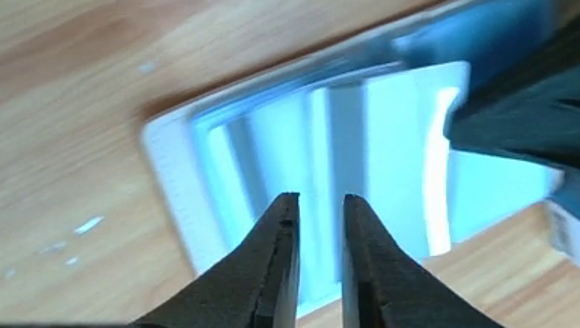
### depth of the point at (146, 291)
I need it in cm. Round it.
Estimated at 23 cm.

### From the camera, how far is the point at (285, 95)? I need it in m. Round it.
0.21 m or so.

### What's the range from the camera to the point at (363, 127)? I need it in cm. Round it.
It's roughly 21 cm from the lens.

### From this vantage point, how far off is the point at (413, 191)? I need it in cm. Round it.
Around 24 cm.

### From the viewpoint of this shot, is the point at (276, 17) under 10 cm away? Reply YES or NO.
NO

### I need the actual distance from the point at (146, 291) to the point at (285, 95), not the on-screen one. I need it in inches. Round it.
3 in or so.

